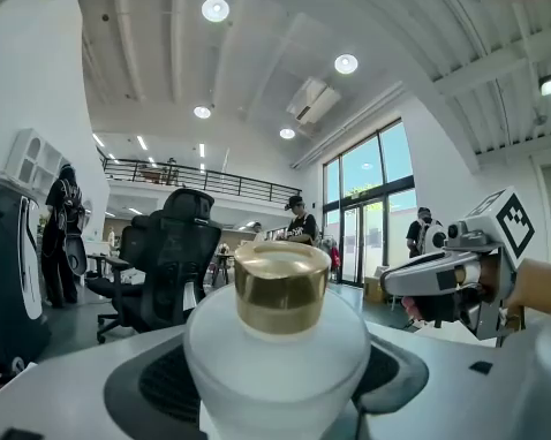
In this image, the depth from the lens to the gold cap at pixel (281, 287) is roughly 0.06 m.
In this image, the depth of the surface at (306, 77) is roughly 4.40 m.
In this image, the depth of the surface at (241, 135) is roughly 6.11 m.
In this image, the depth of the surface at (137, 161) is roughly 4.97 m.
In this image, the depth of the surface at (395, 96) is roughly 3.33 m.
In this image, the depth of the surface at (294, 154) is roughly 6.97 m.
